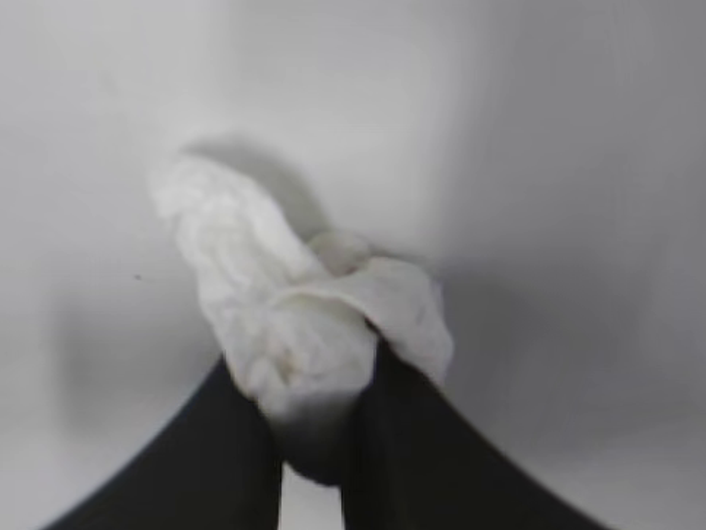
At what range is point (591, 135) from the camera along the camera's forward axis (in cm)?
11.6

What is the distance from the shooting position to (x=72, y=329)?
0.137m

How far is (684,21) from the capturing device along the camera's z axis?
0.351ft

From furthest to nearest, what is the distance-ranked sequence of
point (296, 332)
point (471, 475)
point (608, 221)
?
point (608, 221) > point (296, 332) > point (471, 475)

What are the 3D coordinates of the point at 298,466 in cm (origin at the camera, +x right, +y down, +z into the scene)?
(-0.8, 2.8, 10.2)

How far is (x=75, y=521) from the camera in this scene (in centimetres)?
6.5

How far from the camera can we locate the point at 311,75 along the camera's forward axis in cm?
11.2

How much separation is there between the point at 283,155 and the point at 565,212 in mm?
49

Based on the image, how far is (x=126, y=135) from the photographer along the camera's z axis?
0.386ft

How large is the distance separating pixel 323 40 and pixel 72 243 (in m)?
0.059

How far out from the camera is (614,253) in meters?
0.127

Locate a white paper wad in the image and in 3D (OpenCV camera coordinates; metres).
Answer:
(296, 307), at (-0.008, 0.006, 0.107)

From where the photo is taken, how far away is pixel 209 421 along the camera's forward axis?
8.3 cm

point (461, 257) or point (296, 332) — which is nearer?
point (296, 332)

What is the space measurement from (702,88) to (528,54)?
0.027m

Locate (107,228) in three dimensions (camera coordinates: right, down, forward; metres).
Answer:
(-0.044, -0.006, 0.126)

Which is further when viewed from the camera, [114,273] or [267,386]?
[114,273]
